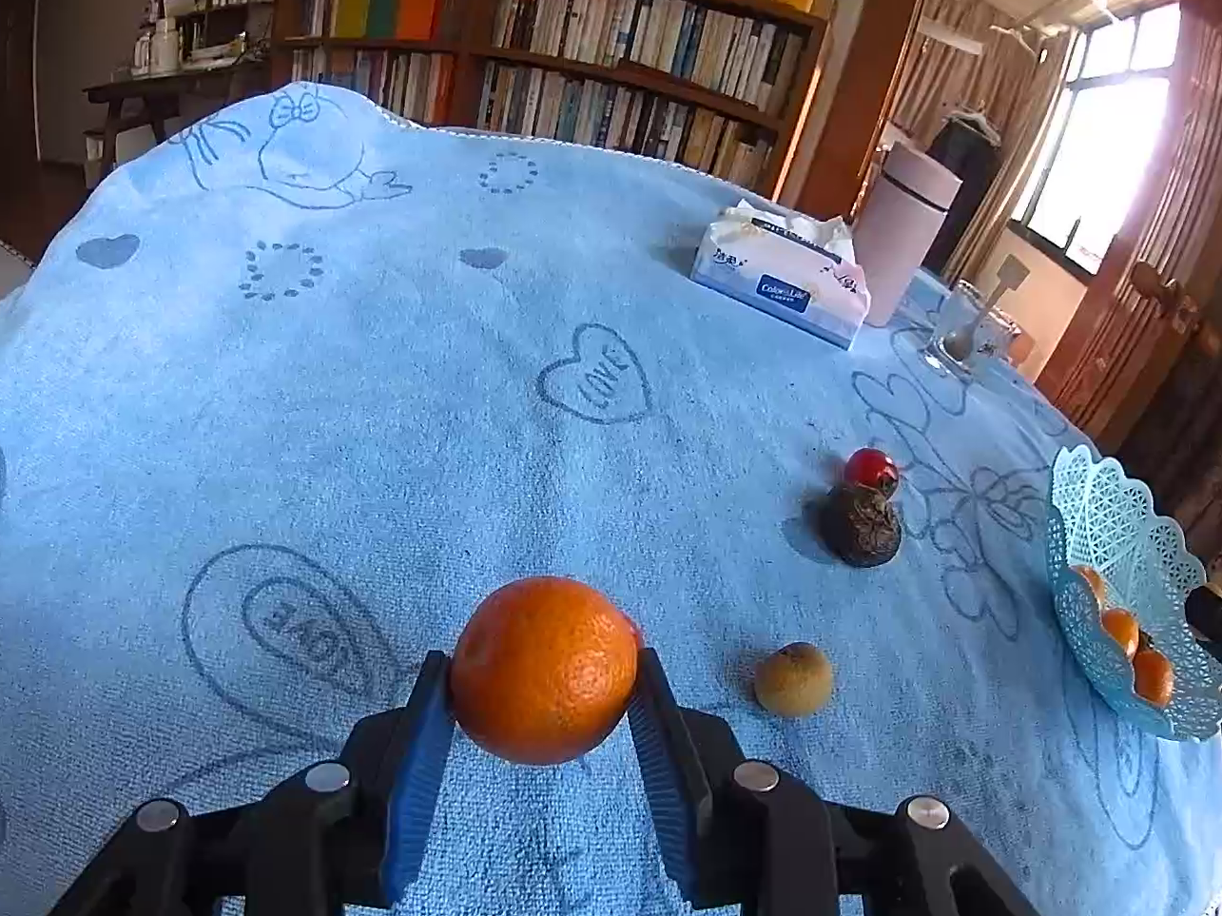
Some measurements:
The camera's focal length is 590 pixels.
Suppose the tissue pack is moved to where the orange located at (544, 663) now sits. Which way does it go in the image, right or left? Left
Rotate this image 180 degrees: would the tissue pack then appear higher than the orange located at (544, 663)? No
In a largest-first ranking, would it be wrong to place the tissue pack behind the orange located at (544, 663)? Yes
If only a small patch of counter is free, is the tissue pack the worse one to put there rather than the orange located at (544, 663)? Yes
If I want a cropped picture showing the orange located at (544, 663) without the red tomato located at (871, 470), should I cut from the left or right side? Right
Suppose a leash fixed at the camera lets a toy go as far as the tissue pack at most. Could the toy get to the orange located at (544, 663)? Yes
